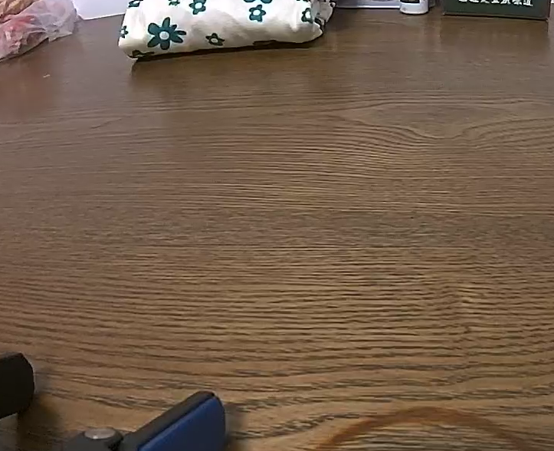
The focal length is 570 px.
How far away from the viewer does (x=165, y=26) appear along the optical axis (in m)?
0.441

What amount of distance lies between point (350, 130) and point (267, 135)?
1.79 inches

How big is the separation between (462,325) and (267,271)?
0.076 metres

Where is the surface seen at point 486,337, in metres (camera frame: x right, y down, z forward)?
(0.067, 0.036, 0.174)

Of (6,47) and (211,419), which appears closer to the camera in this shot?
(211,419)

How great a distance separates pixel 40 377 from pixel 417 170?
188mm

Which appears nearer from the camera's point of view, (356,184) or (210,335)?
(210,335)

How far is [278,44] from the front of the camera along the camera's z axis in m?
0.456

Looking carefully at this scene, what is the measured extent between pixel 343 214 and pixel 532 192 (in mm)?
86

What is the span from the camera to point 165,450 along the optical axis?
106 mm

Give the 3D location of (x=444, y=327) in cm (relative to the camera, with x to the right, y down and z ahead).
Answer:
(5.5, 3.4, 18.0)

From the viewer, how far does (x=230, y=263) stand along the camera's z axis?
22.4 centimetres

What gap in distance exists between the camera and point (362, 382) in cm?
16.7

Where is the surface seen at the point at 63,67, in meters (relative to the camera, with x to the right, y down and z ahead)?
(-0.207, -0.148, 0.505)

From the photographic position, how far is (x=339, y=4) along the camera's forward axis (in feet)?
1.787

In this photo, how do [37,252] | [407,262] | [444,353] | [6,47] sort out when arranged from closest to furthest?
[444,353] < [407,262] < [37,252] < [6,47]

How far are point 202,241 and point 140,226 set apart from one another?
0.117 ft

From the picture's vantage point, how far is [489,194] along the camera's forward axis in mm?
241

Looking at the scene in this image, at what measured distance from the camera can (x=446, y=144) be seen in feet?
0.930

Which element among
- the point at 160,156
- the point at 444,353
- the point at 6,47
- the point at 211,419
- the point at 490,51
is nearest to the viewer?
the point at 211,419

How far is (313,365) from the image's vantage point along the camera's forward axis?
0.176 m

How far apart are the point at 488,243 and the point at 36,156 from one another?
0.275 metres
